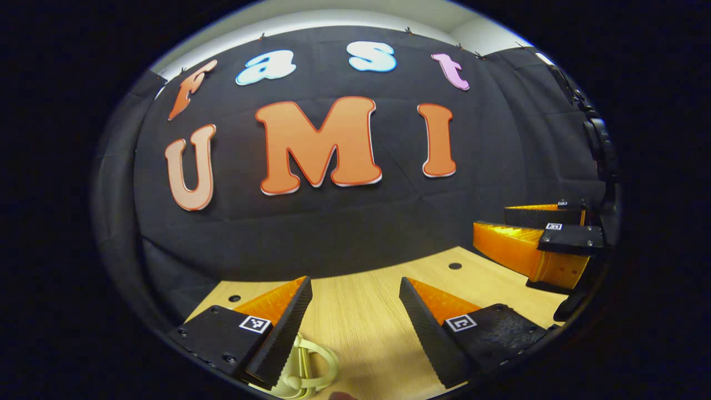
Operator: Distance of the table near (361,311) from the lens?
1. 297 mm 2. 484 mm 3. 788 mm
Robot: 2
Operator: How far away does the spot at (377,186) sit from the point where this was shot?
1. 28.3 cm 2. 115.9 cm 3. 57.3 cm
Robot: 3
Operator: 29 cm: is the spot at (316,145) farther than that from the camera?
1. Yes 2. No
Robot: 1
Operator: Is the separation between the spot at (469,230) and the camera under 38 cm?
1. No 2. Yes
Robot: 1
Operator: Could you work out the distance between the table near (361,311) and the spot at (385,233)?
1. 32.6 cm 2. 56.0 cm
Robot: 1
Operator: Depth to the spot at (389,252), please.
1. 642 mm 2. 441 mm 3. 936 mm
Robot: 1
